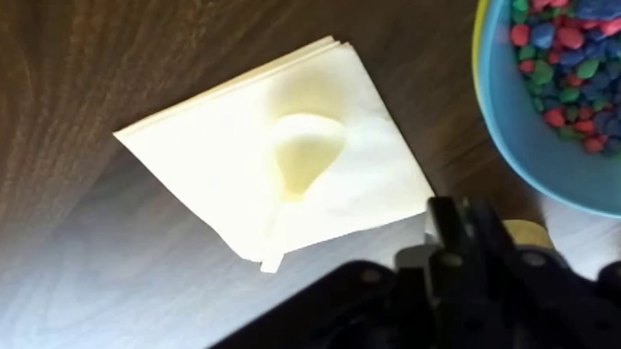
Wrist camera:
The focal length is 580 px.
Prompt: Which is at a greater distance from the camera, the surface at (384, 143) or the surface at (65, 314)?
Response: the surface at (65, 314)

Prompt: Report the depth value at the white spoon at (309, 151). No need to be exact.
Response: around 288 millimetres

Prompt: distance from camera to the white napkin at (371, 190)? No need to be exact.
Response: around 317 millimetres

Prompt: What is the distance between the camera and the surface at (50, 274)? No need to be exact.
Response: around 378 millimetres

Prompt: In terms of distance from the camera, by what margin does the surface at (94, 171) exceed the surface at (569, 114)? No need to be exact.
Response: around 98 millimetres

